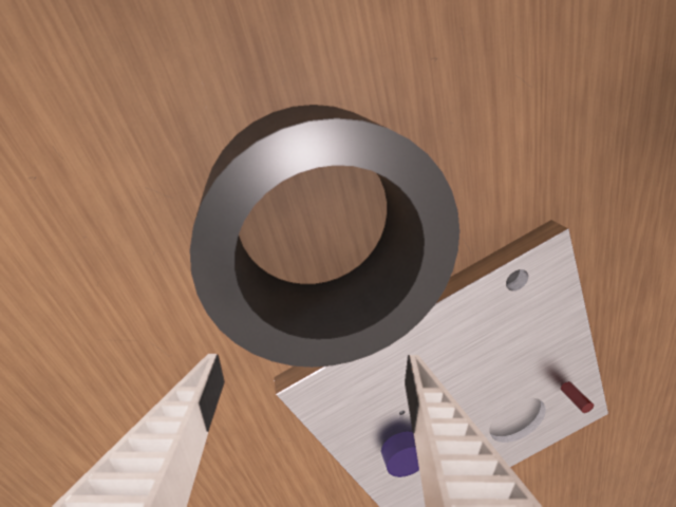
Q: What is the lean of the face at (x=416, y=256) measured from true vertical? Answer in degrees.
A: 0°.
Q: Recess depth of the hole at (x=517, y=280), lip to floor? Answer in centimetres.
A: 0.8cm.
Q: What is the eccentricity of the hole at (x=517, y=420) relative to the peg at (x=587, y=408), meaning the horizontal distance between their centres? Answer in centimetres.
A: 4.2cm.
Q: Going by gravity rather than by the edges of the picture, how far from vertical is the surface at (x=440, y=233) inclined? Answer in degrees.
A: 90°.
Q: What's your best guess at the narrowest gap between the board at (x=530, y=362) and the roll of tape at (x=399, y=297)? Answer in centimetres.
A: 2.3cm.
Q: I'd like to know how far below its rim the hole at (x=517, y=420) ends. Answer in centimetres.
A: 0.5cm.
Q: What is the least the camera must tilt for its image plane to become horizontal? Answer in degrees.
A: 29°.
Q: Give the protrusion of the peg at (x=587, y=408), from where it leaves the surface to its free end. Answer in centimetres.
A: 2.0cm.
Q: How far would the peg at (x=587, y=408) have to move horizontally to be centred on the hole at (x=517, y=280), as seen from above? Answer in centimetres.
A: 11.3cm.
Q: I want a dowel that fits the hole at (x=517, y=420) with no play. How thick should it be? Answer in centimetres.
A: 4.5cm.
